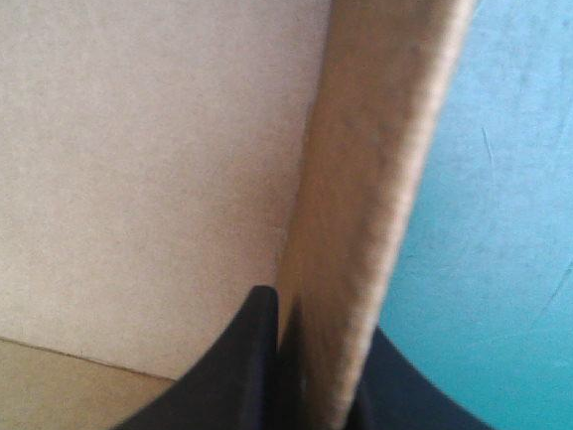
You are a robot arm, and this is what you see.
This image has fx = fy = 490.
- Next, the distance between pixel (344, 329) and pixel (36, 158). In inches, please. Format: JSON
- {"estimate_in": 5.4}
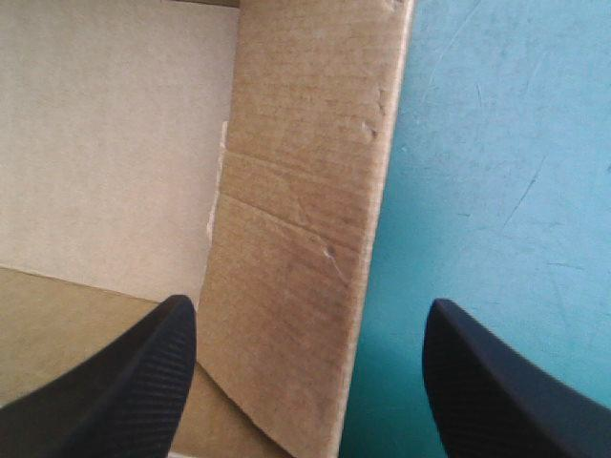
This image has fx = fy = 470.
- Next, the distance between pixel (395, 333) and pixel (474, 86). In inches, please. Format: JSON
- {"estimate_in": 5.5}
